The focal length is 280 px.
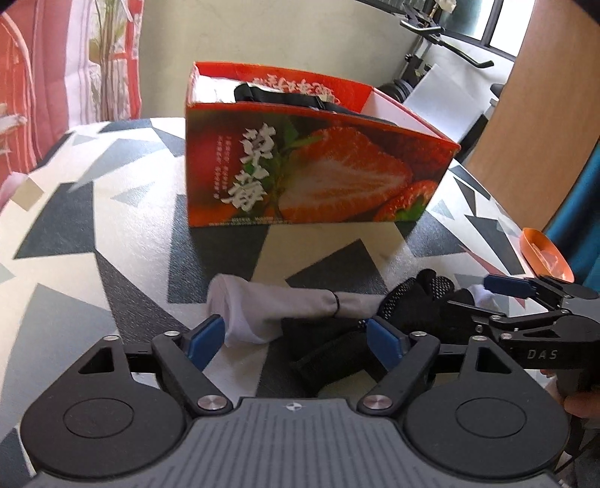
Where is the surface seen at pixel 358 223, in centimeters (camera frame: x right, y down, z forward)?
(7.8, -3.6, 33.6)

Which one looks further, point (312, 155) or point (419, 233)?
point (419, 233)

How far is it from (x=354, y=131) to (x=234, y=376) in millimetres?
229

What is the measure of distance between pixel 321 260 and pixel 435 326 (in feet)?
0.42

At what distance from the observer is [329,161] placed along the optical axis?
0.26 m

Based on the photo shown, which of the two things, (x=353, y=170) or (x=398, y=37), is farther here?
(x=398, y=37)

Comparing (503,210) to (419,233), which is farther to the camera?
(503,210)

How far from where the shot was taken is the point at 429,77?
1076 millimetres

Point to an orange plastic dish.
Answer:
[543,255]

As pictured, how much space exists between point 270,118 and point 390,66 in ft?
5.99

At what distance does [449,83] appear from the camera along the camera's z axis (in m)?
1.05

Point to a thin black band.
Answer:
[338, 303]

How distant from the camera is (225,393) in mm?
171

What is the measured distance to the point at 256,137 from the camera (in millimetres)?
217

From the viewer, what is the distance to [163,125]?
1.407 ft

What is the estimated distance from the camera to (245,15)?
108.9cm

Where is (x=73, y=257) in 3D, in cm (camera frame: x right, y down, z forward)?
(-21.3, 0.4, 20.8)

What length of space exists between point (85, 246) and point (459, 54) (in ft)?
5.71

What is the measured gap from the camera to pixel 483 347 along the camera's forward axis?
0.254 feet
